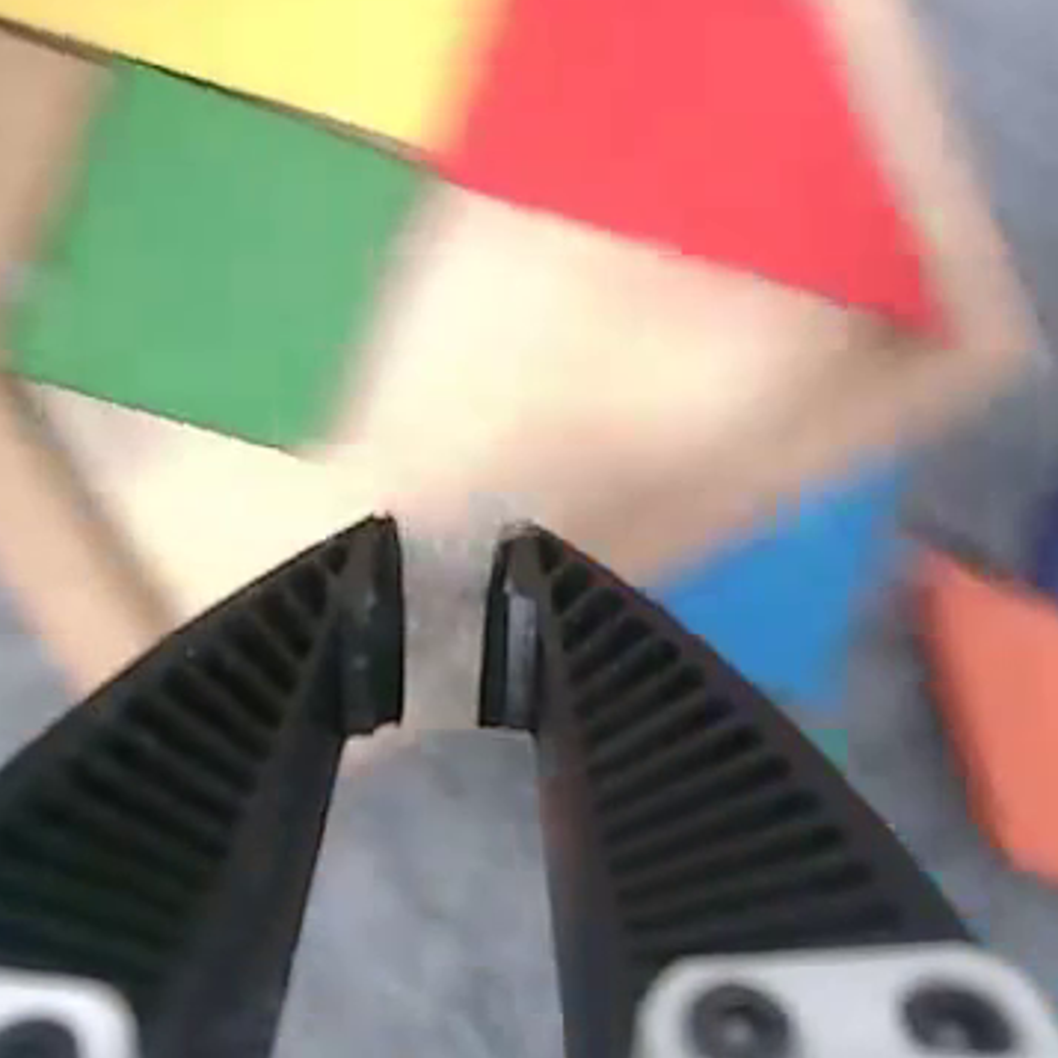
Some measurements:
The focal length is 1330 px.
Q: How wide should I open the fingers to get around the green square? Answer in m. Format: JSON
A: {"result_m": 0.035}
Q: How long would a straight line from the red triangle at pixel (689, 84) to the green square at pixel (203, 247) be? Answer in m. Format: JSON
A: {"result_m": 0.058}
